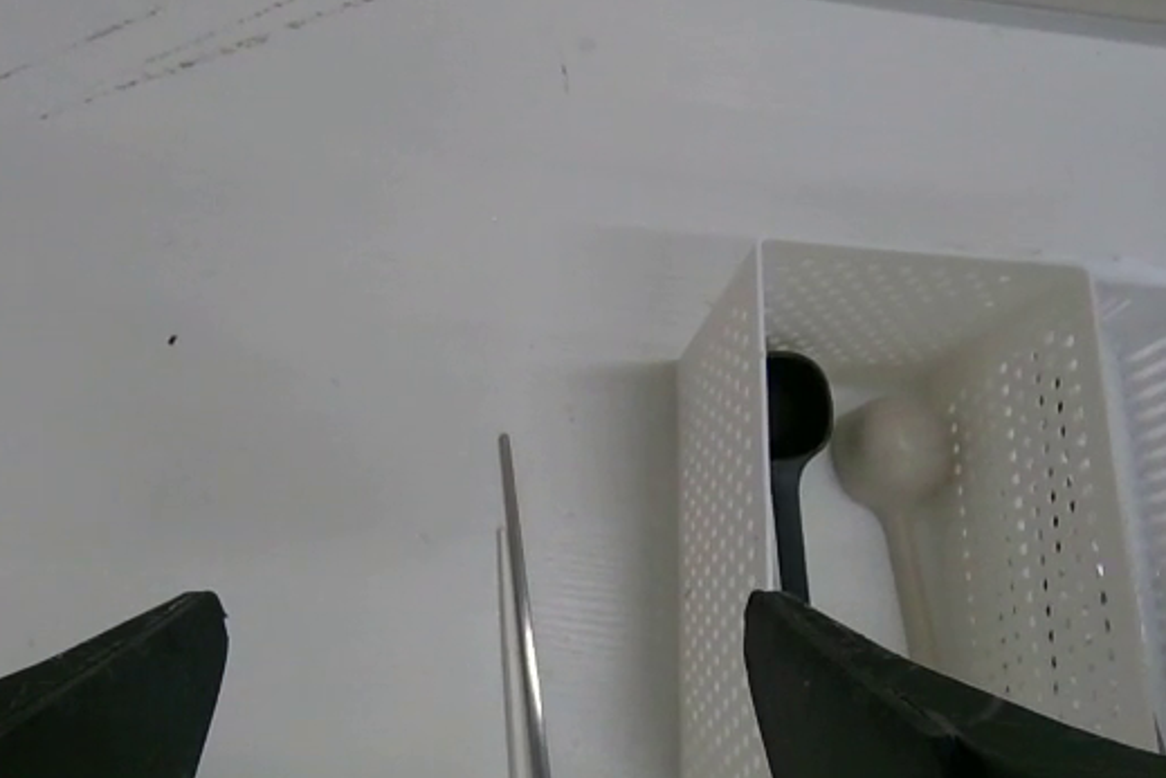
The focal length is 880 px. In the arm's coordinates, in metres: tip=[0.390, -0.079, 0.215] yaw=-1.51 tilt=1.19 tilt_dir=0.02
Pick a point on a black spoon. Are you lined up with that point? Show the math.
Black spoon: at (803, 412)
Spot straight below the gripper: (450, 710)
Gap right in the picture ≈ 0.141 m
Gap up in the picture ≈ 0.115 m
Picture right, in the arm's axes = (cos(yaw), sin(yaw)) = (cos(-1.51), sin(-1.51)) = (0.061, -0.998)
Picture up, in the arm's axes = (-sin(yaw), cos(yaw)) = (0.998, 0.061)
Move = gap right × picture right + gap up × picture up = 0.141 × (0.061, -0.998) + 0.115 × (0.998, 0.061) = (0.123, -0.134) m
New position = tip + move = (0.390, -0.079) + (0.123, -0.134) = (0.513, -0.213) m
Distance to move = √(0.123² + (-0.134)²) = 0.182 m
Lined up (within 0.02 m)? 0.182 ≥ 0.02, so no
